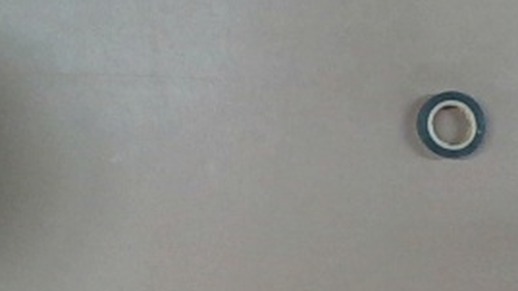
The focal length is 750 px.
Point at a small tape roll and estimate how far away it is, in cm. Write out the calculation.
Position in the image: (441, 103)
Opposite edges: (416, 124), (484, 124)
Size in pixels = 484 − 416 = 68 px
Physical size ≈ 5.5 cm
Depth = focal length × physical size / size in pixels = 750 × 5.5 / 68 = 60.7 cm
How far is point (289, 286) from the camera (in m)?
0.624
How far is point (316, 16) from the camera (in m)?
0.597
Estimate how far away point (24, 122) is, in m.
0.612
